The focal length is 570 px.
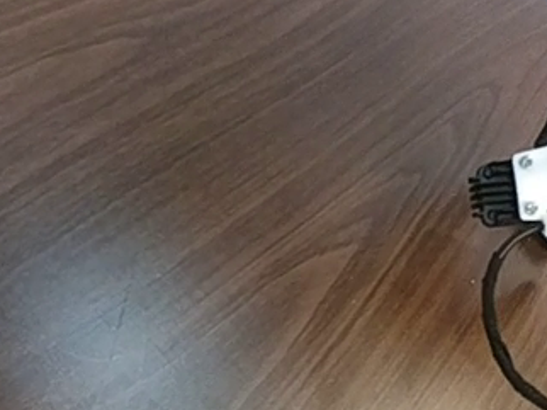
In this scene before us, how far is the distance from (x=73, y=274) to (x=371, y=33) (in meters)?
0.298

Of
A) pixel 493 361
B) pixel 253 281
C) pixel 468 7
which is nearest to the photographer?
pixel 253 281

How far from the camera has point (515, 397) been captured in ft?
1.109

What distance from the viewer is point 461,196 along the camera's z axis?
395 millimetres

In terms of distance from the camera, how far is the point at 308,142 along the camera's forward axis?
1.196 feet

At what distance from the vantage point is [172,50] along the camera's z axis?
1.170 ft

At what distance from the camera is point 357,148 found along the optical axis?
37.8cm

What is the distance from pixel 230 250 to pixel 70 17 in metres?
0.181

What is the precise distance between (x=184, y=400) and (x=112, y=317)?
54 mm

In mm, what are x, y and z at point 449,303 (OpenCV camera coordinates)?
(112, 64, 350)

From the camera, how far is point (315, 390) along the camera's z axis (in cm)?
29.3

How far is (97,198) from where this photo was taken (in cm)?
29.5

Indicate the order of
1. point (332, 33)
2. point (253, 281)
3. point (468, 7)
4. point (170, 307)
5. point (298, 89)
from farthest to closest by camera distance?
point (468, 7), point (332, 33), point (298, 89), point (253, 281), point (170, 307)

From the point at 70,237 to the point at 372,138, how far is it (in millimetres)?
212

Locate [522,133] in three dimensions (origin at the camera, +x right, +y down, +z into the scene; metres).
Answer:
(0.215, -0.060, 0.459)

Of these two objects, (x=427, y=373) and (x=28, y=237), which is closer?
(x=28, y=237)

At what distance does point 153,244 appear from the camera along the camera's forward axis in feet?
0.973

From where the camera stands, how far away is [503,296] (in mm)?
371

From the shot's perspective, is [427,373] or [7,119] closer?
[7,119]

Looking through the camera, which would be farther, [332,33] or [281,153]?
[332,33]

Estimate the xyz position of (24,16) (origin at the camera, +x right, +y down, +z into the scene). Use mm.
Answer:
(-159, -118, 326)

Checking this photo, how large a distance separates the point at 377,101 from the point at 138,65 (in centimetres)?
17.3

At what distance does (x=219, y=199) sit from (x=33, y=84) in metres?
0.129
